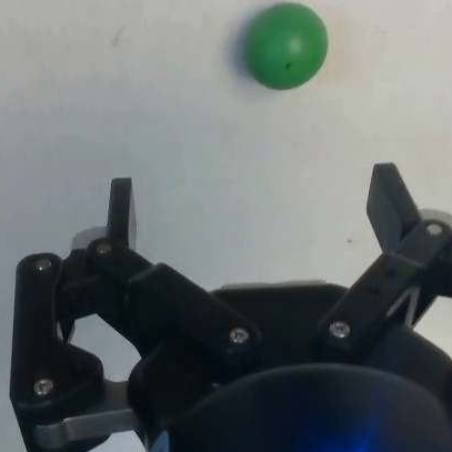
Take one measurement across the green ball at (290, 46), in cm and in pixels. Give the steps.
Actual size ≈ 4.2 cm
Edge pixels: (244, 46), (327, 46)
Size in the image = 327 − 244 = 83 px
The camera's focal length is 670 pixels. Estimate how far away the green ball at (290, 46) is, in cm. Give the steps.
Depth = focal length × actual size / size in the image = 670 × 4.2 / 83 = 33.9 cm
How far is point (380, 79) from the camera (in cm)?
39.0
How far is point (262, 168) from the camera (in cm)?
43.1
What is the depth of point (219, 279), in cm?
48.9
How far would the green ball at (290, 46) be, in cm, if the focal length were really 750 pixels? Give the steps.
Depth = focal length × actual size / size in the image = 750 × 4.2 / 83 = 38.0 cm
